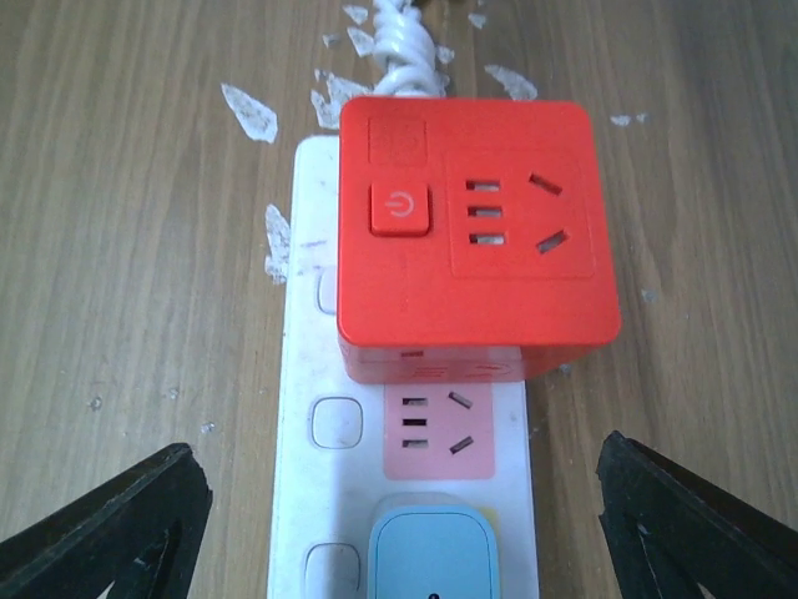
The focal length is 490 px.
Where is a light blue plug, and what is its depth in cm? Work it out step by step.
Position in the image: (430, 552)
Endpoints: (369, 551), (496, 551)
Size in pixels = 496 - 369 = 127 px
Actual size ≈ 2.7 cm
Depth = focal length · actual size / size in pixels = 490 · 2.7 / 127 = 10.4 cm
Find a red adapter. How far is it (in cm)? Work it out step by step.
Position in the image: (478, 277)
Endpoints: (339, 239), (607, 239)
Size in pixels = 607 - 339 = 268 px
Actual size ≈ 5.8 cm
Depth = focal length · actual size / size in pixels = 490 · 5.8 / 268 = 10.6 cm
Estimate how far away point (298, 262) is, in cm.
16.2
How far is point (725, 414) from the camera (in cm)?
18.6
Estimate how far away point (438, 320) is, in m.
0.10
